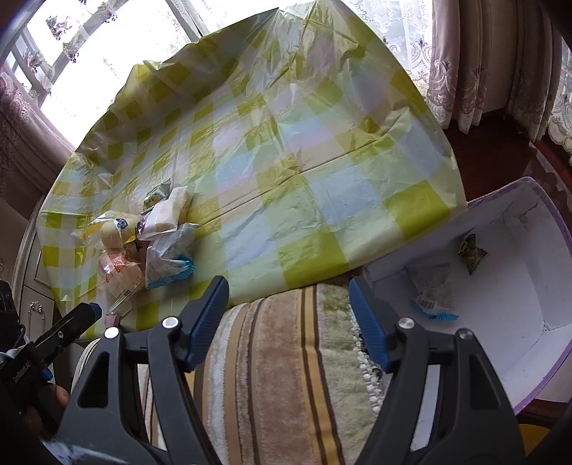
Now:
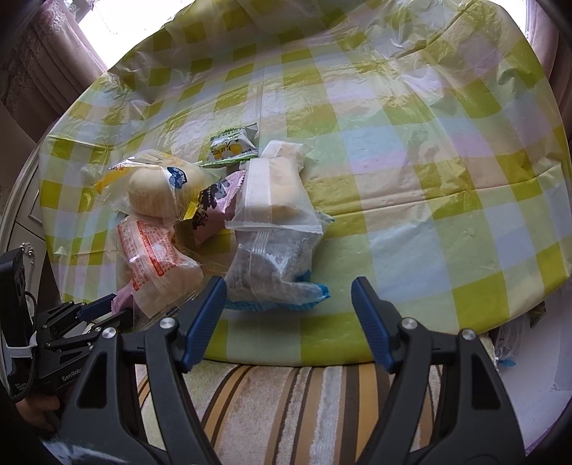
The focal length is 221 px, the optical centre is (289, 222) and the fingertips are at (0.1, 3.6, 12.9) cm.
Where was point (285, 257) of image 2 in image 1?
[164, 247]
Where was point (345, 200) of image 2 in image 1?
[211, 213]
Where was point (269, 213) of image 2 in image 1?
[155, 228]
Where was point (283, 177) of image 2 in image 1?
[165, 209]
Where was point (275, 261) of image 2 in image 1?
[160, 250]
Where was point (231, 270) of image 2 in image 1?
[146, 261]
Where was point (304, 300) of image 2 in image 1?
[179, 270]
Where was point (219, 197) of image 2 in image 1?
[139, 228]
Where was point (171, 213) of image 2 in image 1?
[122, 243]
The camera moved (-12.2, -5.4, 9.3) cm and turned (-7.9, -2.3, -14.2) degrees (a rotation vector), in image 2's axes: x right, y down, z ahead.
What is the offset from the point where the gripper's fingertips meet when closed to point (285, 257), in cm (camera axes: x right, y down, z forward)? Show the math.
In image 1: (164, 247)
Lens distortion: too large to triangulate
Depth ≈ 12.1 cm
Right of the camera = (x - centre x) · depth / focal length = (285 - 289) · 12.1 / 221 = -0.2 cm
Down from the camera = (y - centre y) · depth / focal length = (257 - 222) · 12.1 / 221 = 1.9 cm
From the fingertips = (right, down, depth) - fingertips = (-0.2, 1.9, 12.1) - (0.1, 3.6, 12.9) = (-0.3, -1.7, -0.8) cm
Would closing now pinch that exact spot? no
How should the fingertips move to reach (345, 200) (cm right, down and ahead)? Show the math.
In image 1: (211, 213)
Lens distortion: small
Corrected for the turn = (211, 213) rotated by (7.9, 2.3, 14.2) degrees = (228, 165)
Disparity in x = 228 - 345 = -117 px
Pixels from centre = 228 - 289 = -61 px
Depth = (focal length · move right - pixels from centre · move ahead) / disparity = (221 · (-12.2) - (-61) · 9.3) / (-117) = (-2696.2 - (-567.3)) / (-117) = -2128.9 / (-117) = 18.2 cm
Right of the camera = (x - centre x) · depth / focal length = (345 - 289) · 18.2 / 221 = 4.6 cm
Down from the camera = (y - centre y) · depth / focal length = (200 - 222) · 18.2 / 221 = -1.8 cm
From the fingertips = (right, down, depth) - fingertips = (4.6, -1.8, 18.2) - (0.1, 3.6, 12.9) = (4.5, -5.4, 5.3) cm
Would closing now pinch that exact spot? no
